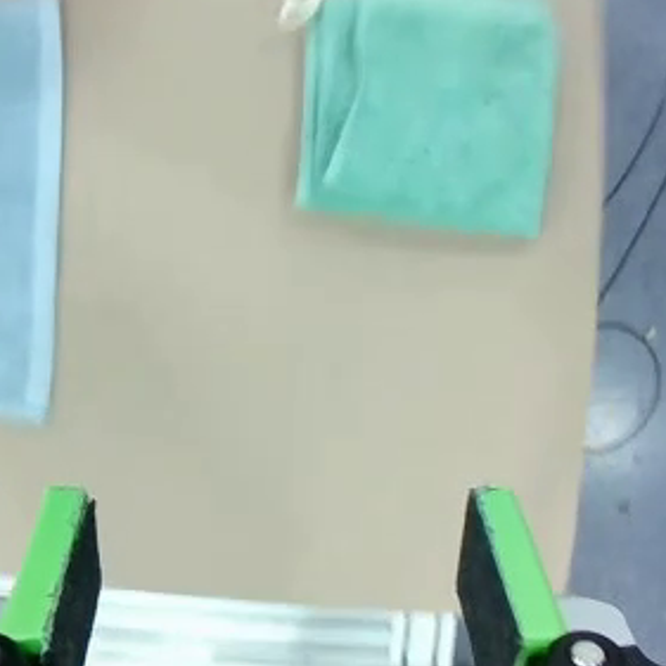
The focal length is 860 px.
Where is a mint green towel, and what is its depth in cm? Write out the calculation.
Pixel: (430, 72)
Edges: (305, 90), (552, 116)
Size in pixels = sqrt((552 - 305)**2 + (116 - 90)**2) = 248 px
Real size ~ 17.8 cm
Distance from the camera = focal length * real size / size in pixels = 860 * 17.8 / 248 = 61.7 cm
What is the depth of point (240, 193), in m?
0.63
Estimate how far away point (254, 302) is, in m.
0.63
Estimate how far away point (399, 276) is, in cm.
62.0
